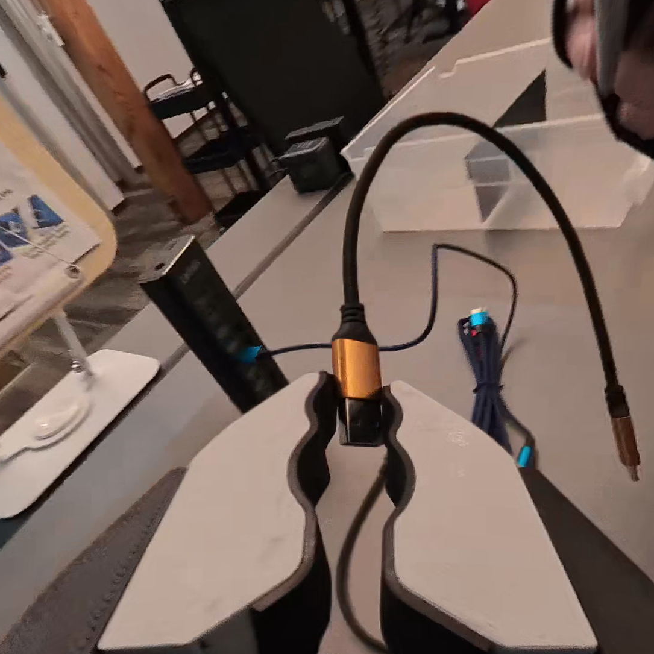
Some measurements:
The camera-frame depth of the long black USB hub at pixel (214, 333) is 34.7 cm.
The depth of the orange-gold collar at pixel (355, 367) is 12.9 cm.
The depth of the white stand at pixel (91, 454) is 50.4 cm.
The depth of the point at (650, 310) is 35.3 cm.
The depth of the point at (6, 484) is 51.3 cm.
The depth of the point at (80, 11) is 282.7 cm.
